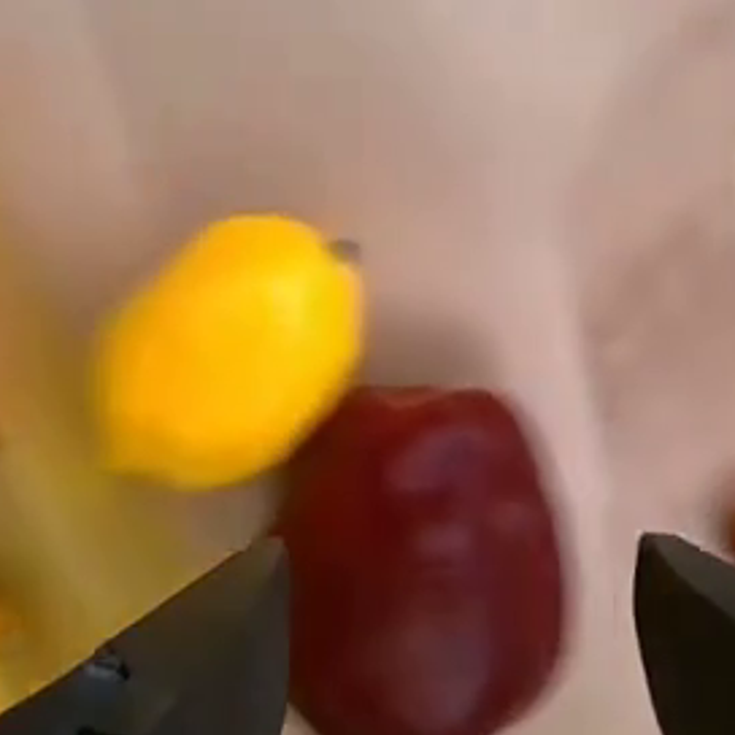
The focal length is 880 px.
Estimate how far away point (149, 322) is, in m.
0.19
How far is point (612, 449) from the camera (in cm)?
24.5
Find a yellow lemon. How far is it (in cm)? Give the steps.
Pixel: (220, 347)
Edge pixels: (116, 469), (340, 246)
Size in pixels = sqrt((340 - 116)**2 + (469 - 246)**2) = 316 px
True size ~ 7.2 cm
Depth = focal length * true size / size in pixels = 880 * 7.2 / 316 = 20.1 cm
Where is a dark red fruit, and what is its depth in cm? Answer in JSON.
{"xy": [425, 582], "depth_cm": 18.5}
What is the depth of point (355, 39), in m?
0.20
